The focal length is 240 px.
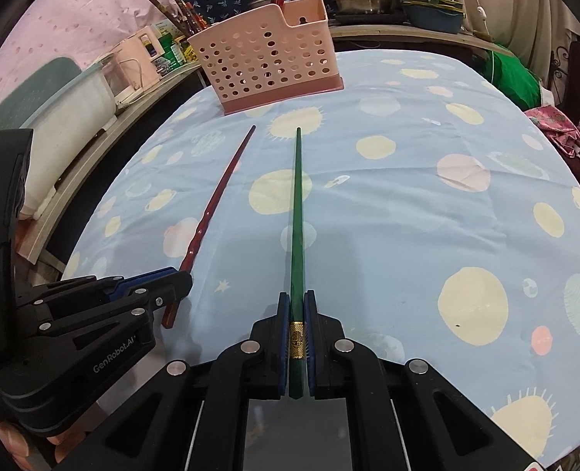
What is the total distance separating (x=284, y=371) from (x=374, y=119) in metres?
0.238

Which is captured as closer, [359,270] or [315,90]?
[359,270]

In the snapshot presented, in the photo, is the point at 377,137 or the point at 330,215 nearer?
the point at 330,215

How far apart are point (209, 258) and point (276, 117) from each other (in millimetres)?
195

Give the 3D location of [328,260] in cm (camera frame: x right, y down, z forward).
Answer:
(2.3, 1.5, 14.3)

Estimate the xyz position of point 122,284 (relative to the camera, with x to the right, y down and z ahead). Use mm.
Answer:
(-107, 30, 123)

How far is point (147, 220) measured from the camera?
231mm

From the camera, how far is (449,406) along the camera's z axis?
4.3 centimetres

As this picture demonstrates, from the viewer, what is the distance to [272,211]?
18.0 centimetres

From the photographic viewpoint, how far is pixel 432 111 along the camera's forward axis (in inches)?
7.96

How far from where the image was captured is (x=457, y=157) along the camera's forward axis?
0.517 feet

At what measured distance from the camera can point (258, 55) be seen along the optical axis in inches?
9.65

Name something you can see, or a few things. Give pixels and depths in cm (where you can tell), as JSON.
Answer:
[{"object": "white tub", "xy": [64, 108]}, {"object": "basket", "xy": [269, 70], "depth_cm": 26.3}, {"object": "green chopstick", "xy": [297, 205], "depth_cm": 16.9}, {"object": "red chopstick", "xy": [215, 200], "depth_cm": 20.7}]

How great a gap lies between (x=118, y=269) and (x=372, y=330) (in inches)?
9.48

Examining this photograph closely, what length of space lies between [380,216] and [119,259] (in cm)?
25.4

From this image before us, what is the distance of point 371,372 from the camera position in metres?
0.060

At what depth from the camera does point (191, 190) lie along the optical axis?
23.4cm

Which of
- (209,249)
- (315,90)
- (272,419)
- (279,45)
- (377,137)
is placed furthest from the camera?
(315,90)
